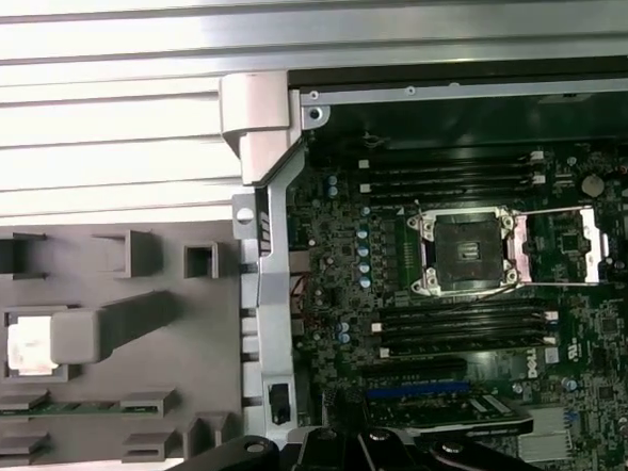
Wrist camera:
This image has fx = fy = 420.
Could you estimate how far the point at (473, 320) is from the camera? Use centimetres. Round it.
roughly 36cm
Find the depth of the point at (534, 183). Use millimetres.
roughly 353mm
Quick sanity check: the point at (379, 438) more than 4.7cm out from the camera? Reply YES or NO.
YES
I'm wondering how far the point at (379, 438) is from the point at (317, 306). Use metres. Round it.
roughly 0.25m
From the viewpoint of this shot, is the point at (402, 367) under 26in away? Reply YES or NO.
YES
